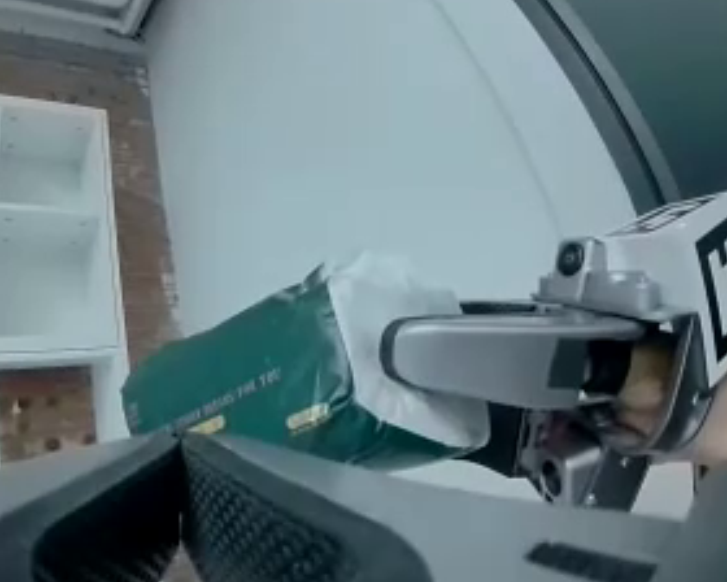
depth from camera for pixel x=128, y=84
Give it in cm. Approximately 121.2 centimetres.
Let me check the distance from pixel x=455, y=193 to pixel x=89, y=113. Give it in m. I get 0.880 metres.
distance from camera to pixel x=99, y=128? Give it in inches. That's 31.1 inches.
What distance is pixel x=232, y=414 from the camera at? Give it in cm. About 16.8 centimetres from the camera.
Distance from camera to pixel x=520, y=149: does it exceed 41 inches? no
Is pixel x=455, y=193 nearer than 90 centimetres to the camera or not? yes
